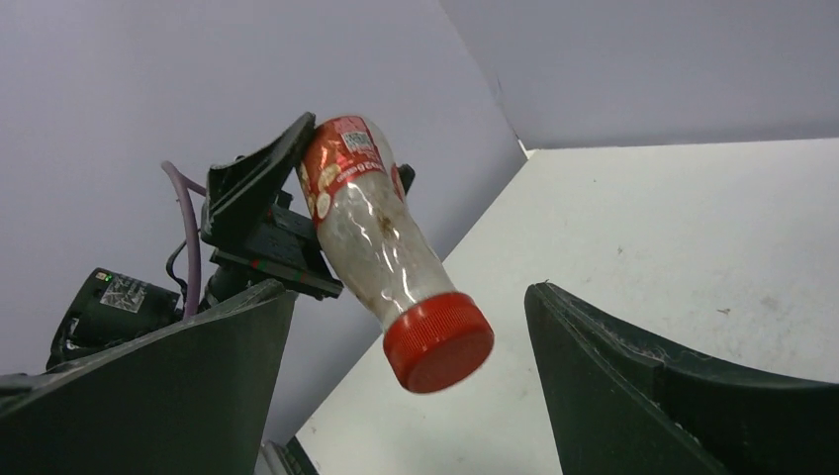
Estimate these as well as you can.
So in this frame, is the gripper off to the left or the right of the label @ (344, 157)?
Answer: Right
Hey, can you tell whether the red cap @ (438, 336) is left or right of the gripper in this picture?
Answer: Right
Toward the label @ (344, 157) in the image: is the red cap @ (438, 336) moved up or down?
Answer: Up
